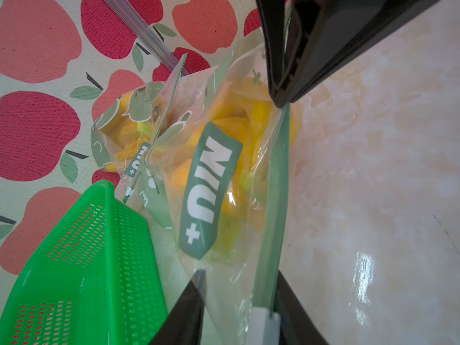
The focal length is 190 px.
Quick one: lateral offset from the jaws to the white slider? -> Right by 0.8 cm
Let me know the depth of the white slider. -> 6.1 cm
